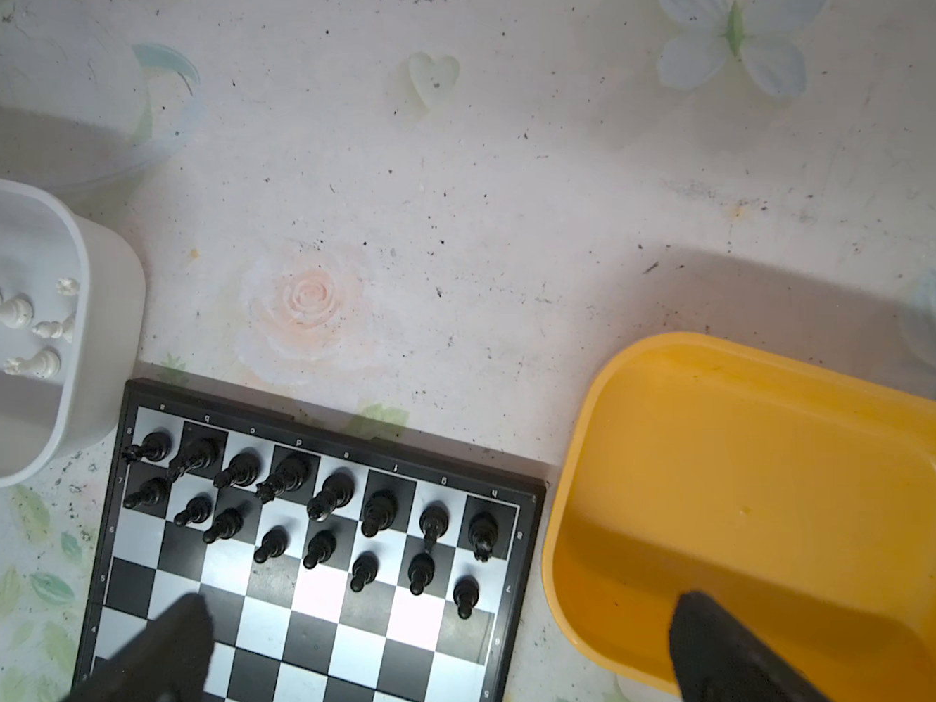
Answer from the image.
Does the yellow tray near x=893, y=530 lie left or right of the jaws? right
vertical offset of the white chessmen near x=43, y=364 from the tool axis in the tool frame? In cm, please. down by 6.7
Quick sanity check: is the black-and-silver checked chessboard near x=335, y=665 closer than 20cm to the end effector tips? No.
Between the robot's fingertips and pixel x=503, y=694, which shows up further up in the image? The robot's fingertips.
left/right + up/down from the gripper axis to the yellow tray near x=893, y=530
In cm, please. right by 27.2, down by 12.9
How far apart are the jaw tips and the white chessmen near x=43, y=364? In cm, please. 36.0
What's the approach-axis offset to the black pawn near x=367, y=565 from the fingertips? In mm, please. 144
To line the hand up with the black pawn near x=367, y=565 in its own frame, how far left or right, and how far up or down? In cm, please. left by 4.3, down by 15.6
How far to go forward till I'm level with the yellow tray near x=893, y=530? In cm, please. 14.1
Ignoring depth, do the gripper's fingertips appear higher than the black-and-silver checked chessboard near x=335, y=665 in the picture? Yes.
